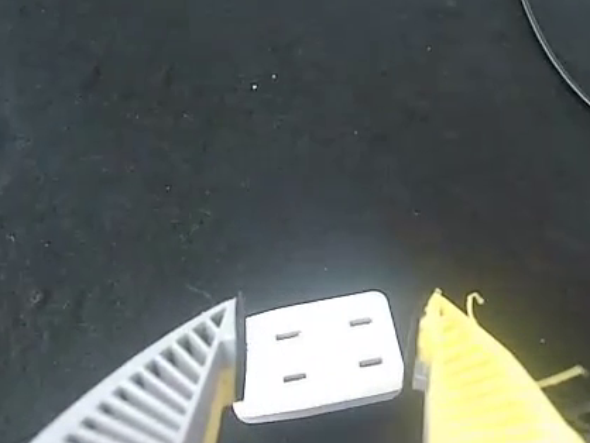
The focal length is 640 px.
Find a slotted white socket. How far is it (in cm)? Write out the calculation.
Pixel: (326, 354)
Opposite edges: (302, 305), (323, 412)
Size in the image = √((323 - 302)² + (412 - 305)²) = 109 px
True size ≈ 3.0 cm
Depth = focal length × true size / size in the image = 640 × 3.0 / 109 = 17.6 cm
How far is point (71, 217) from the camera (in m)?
0.211
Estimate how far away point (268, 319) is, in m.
0.183
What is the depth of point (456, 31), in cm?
26.6
